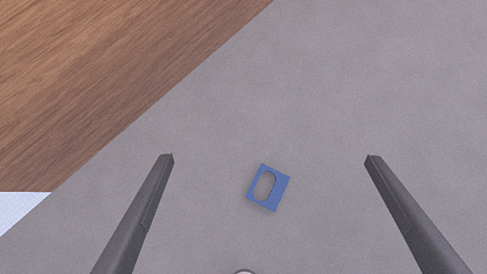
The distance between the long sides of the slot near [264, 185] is 3 cm.
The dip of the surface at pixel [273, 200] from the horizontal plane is 1°.
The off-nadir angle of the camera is 14°.
